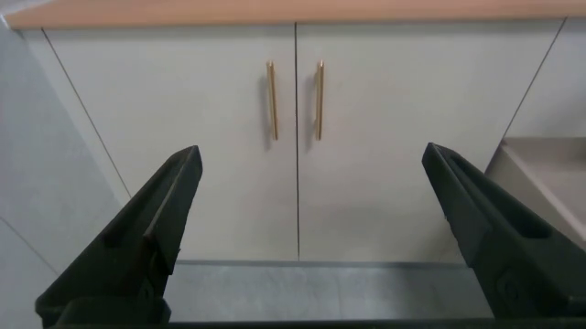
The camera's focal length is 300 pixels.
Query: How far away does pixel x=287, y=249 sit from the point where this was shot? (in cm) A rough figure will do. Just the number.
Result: 84
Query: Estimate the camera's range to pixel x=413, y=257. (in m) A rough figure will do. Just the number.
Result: 0.85
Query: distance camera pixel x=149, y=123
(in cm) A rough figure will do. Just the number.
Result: 58
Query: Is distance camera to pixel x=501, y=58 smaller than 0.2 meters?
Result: no
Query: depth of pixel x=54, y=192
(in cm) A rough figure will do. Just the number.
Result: 55
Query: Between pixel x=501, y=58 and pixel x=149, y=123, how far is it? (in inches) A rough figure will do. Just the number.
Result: 25
